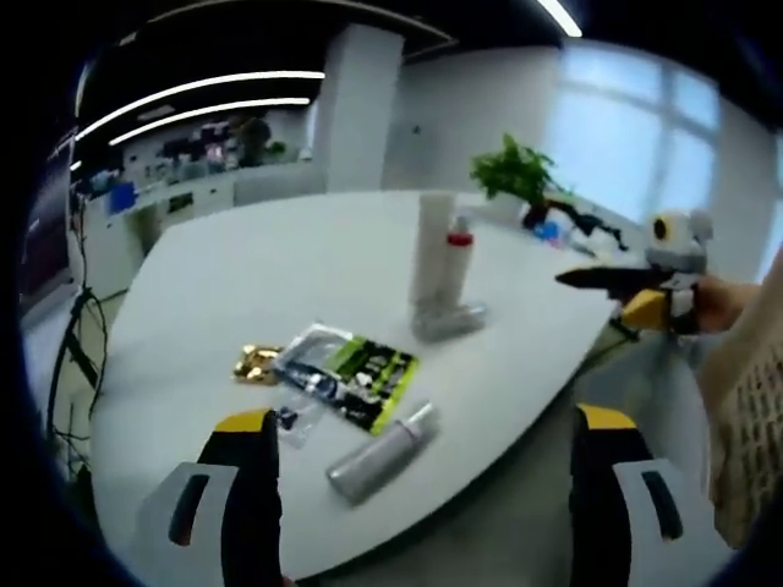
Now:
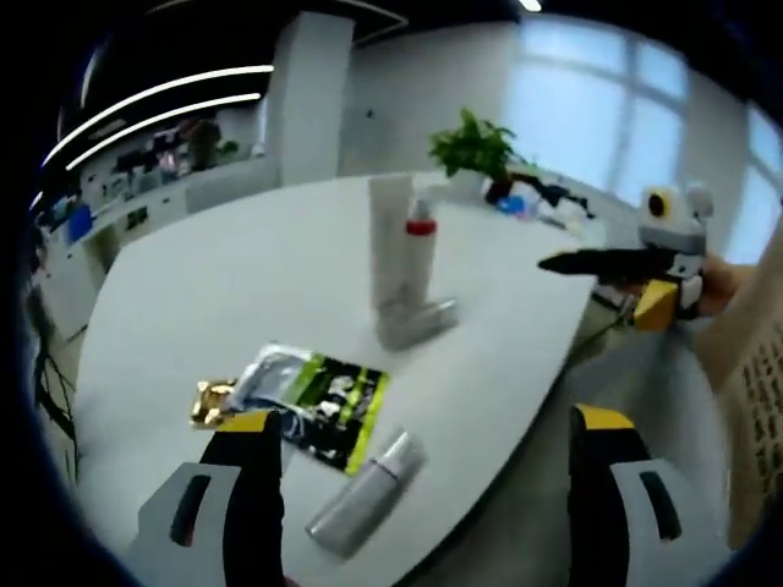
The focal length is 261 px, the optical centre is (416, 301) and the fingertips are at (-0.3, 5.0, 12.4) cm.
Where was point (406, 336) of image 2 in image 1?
[437, 331]
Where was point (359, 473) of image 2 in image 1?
[382, 433]
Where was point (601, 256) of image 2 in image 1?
[610, 273]
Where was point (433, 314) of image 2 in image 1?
[464, 316]
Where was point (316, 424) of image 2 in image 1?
[350, 391]
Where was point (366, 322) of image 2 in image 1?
[403, 315]
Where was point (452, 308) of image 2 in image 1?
[481, 313]
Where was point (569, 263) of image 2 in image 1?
[582, 278]
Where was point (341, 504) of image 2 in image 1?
[364, 453]
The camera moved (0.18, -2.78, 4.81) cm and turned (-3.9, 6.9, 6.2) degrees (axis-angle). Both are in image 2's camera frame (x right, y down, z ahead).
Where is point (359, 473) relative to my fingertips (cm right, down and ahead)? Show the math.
Match in image 1: (382, 433)
Lens distortion: too large to triangulate
Depth by eye ≈ 16.3 cm
Right of the camera ≈ -4.4 cm
Down from the camera ≈ 13.2 cm
From the fingertips = (right, down, depth) − fingertips = (-4.4, 13.2, 16.3) − (-0.3, 5.0, 12.4) = (-4.1, 8.2, 3.9) cm
Would closing now pinch that exact spot? no
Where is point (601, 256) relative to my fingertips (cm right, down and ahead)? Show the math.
Match in image 1: (610, 273)
Lens distortion: too large to triangulate
Depth by eye ≈ 21.6 cm
Right of the camera ≈ 19.0 cm
Down from the camera ≈ -4.6 cm
From the fingertips = (right, down, depth) − fingertips = (19.0, -4.6, 21.6) − (-0.3, 5.0, 12.4) = (19.3, -9.6, 9.2) cm
Would closing now pinch that exact spot? no
